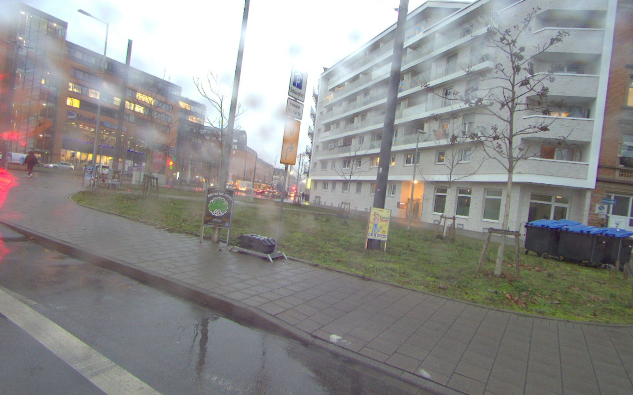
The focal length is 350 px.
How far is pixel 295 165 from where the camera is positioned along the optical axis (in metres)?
7.29

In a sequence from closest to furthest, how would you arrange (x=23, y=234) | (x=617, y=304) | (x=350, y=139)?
(x=617, y=304)
(x=23, y=234)
(x=350, y=139)

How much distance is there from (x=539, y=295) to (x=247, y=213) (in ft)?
43.2

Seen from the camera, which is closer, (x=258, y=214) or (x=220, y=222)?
(x=220, y=222)

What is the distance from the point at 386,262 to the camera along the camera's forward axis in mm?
8675

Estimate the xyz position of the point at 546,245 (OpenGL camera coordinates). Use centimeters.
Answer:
(903, -183, -1351)

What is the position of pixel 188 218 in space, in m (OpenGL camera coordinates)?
(-4.36, -0.68, -11.89)

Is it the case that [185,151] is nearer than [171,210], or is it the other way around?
[171,210]

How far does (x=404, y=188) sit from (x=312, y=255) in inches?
1182

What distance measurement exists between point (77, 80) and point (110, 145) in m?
80.1

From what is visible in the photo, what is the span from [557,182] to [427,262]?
1883 cm

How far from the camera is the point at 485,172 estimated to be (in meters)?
26.3

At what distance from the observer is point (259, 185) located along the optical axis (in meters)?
7.04

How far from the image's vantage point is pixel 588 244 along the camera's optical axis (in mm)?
12186

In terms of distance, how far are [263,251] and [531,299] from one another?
521 centimetres

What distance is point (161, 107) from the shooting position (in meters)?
16.5

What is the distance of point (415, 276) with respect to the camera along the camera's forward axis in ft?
24.1

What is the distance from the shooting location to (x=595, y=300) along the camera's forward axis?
6.83m

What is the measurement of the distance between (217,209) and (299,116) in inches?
117

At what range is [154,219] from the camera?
1061cm

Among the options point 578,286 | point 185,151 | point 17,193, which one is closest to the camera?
point 578,286

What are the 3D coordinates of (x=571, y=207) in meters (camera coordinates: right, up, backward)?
(17.64, -0.64, -23.79)

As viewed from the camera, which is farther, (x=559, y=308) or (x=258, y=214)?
(x=258, y=214)
